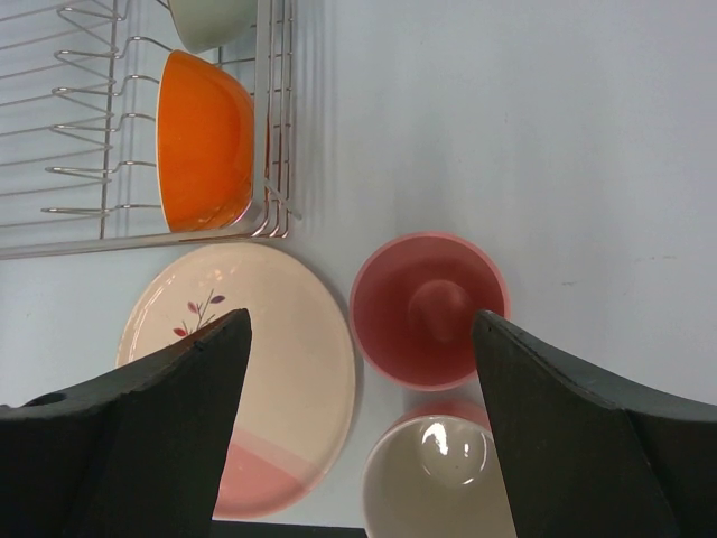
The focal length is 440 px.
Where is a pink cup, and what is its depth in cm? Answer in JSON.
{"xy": [419, 291], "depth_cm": 31.5}
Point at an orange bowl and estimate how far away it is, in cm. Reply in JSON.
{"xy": [205, 109], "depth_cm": 23.2}
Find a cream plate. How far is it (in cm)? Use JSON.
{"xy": [295, 414], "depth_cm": 32.9}
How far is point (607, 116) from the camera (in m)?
0.298
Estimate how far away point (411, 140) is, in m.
0.331
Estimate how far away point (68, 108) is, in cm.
42.0
